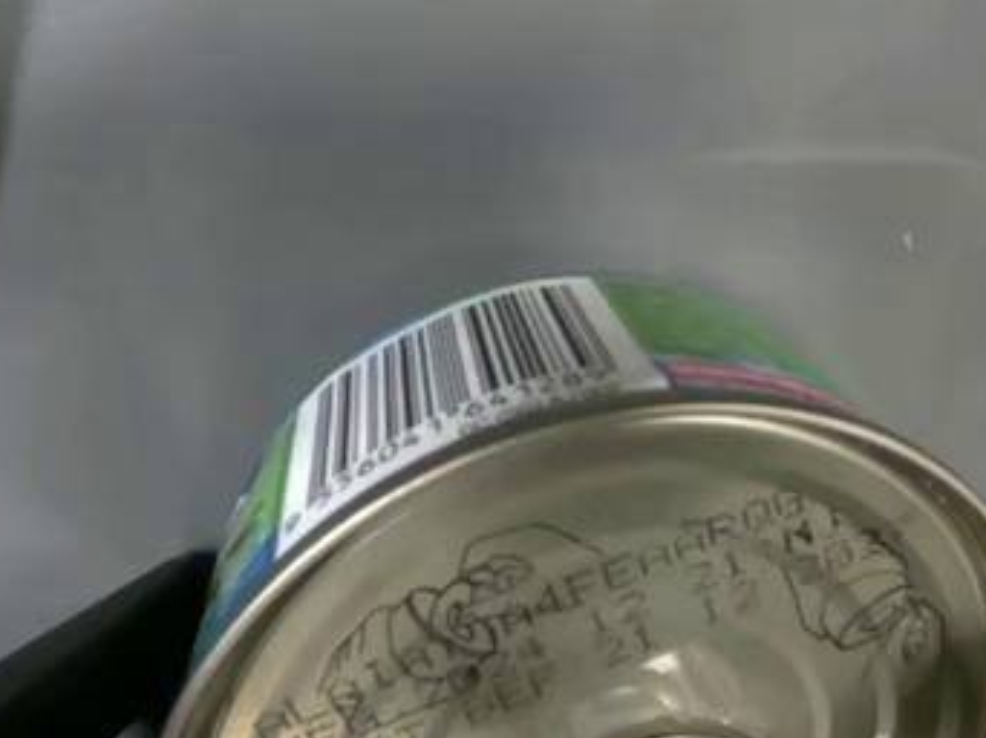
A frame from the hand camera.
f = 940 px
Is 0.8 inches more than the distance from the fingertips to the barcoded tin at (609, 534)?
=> No
